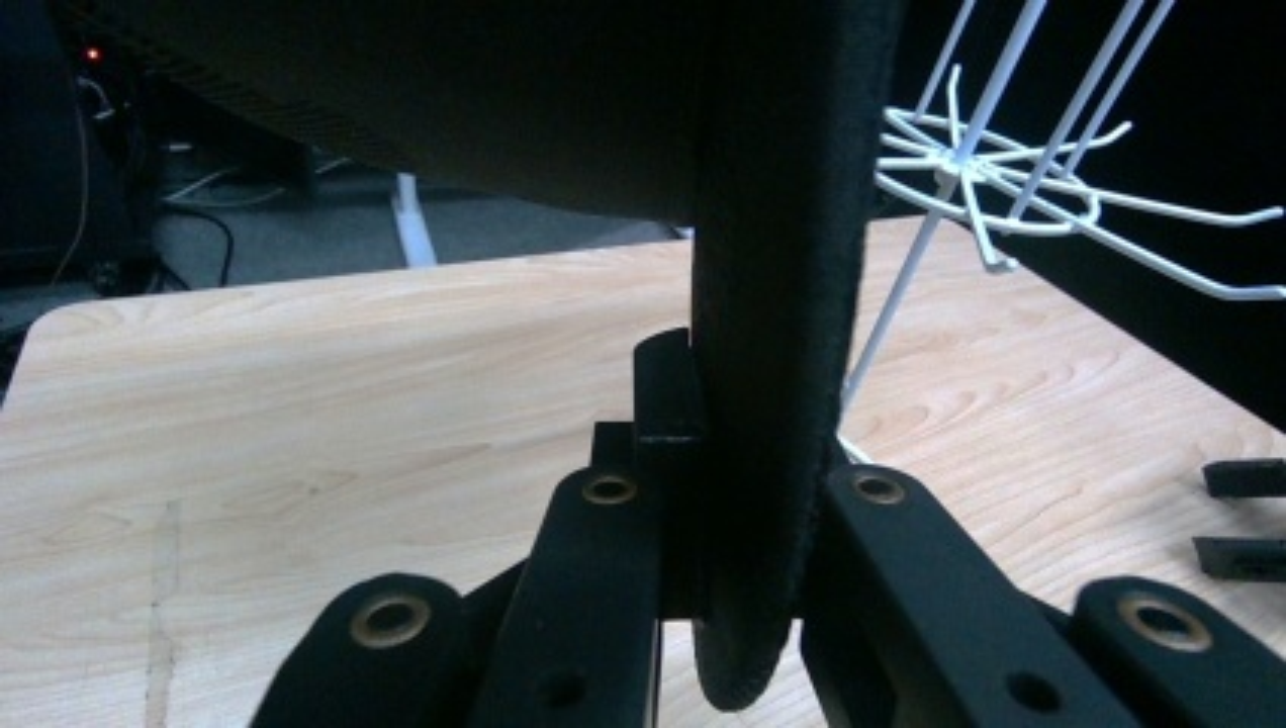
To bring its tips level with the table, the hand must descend 207 mm.
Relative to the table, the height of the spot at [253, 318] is 0 mm.
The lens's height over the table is 282 mm.
